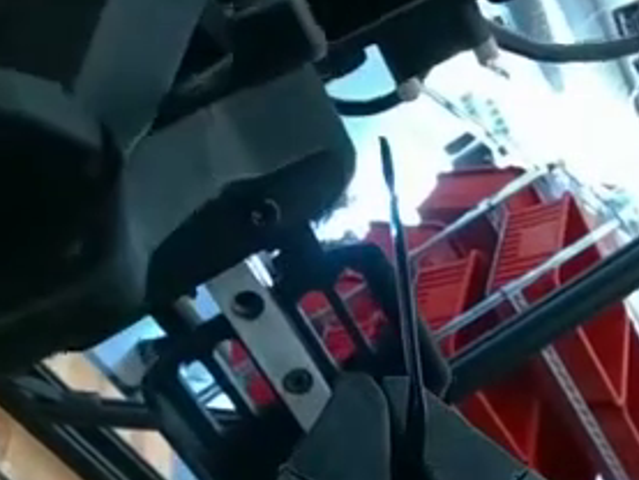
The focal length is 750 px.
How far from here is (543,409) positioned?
244.6 cm

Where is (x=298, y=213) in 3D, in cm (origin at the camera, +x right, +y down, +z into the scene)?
(-0.3, -0.4, 12.4)

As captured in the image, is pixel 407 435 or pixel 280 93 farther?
pixel 280 93

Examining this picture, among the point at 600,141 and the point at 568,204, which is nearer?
the point at 568,204

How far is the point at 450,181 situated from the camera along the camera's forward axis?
2935 millimetres

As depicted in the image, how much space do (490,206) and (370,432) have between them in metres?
2.579

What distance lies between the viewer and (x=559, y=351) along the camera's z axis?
7.571ft

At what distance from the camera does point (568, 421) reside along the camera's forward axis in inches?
94.71

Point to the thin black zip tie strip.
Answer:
[407, 303]

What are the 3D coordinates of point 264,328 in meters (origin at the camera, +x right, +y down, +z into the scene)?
(-0.011, 0.018, 0.147)

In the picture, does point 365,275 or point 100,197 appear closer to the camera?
point 100,197

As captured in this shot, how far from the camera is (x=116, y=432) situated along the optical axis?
2.536ft

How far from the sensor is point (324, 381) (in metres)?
0.152

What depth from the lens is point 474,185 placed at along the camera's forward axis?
2.799m

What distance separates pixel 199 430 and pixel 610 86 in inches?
174.96

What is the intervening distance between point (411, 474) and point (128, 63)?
0.164ft

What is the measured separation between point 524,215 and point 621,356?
56.1 cm

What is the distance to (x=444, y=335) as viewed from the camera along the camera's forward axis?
2.132 m
